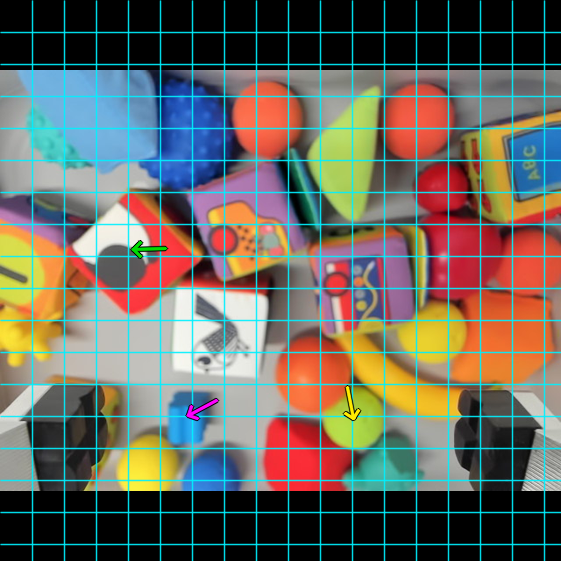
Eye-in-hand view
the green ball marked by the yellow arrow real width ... 6 cm
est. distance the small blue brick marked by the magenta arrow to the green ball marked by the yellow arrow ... 17 cm
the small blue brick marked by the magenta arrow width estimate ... 4 cm
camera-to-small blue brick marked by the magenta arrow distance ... 45 cm
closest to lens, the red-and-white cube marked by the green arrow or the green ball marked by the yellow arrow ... The red-and-white cube
